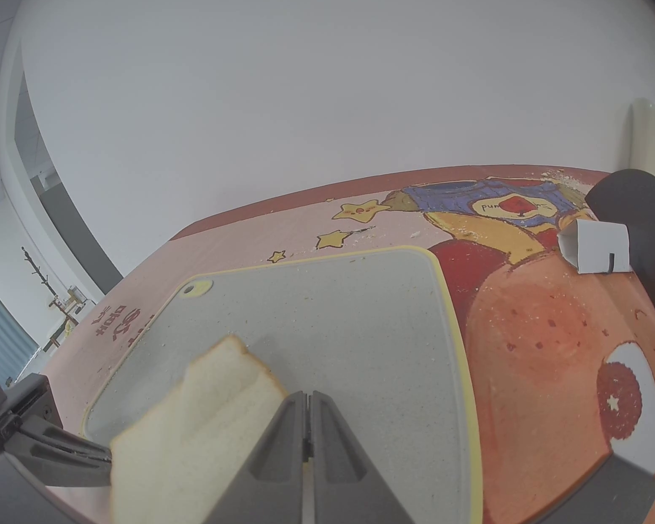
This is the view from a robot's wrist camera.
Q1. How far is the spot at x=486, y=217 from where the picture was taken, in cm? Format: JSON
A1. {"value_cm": 18.3}

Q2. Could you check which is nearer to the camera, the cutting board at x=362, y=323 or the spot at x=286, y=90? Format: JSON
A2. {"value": "cutting board at x=362, y=323"}

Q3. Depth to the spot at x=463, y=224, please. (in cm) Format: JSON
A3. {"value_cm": 18.1}

